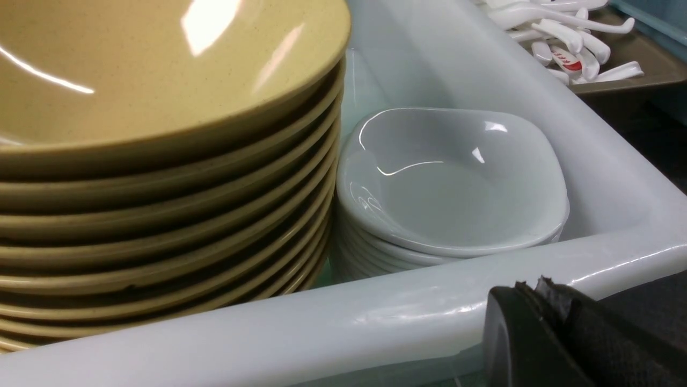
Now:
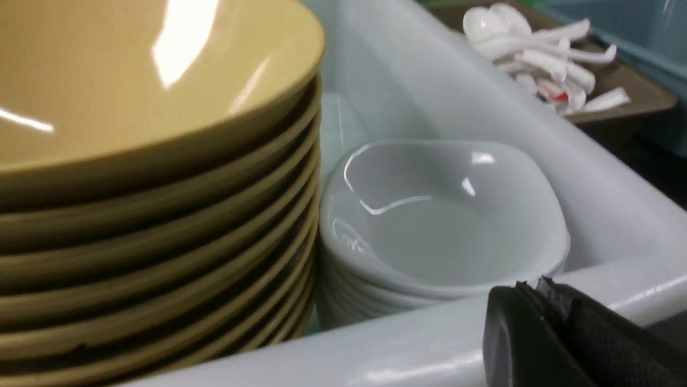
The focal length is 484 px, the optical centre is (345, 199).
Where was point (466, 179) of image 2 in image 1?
[476, 148]
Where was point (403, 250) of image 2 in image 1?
[413, 212]
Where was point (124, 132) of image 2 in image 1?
[154, 90]
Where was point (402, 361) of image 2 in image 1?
[410, 312]
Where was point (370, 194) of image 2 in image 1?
[384, 156]
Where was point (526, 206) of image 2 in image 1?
[531, 175]
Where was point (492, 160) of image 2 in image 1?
[504, 130]
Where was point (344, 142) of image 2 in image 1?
[359, 102]
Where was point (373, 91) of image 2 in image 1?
[390, 52]
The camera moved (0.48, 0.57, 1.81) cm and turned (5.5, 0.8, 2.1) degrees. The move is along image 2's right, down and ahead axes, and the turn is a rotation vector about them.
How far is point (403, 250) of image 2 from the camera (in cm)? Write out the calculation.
Match in image 1: (413, 212)
Lens distortion: small
Without the rotation = (413, 212) rotated by (-5.5, -0.8, -2.1) degrees = (408, 256)
Shift in y = 256 - 250 = 6 px, too small to triangulate
Depth: about 26.5 cm
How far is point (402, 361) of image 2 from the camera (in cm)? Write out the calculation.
Match in image 1: (410, 312)
Lens distortion: small
Without the rotation = (410, 312) rotated by (-5.5, -0.8, -2.1) degrees = (410, 360)
Shift in x = 410 - 402 = 8 px, too small to triangulate
Depth: about 15.1 cm
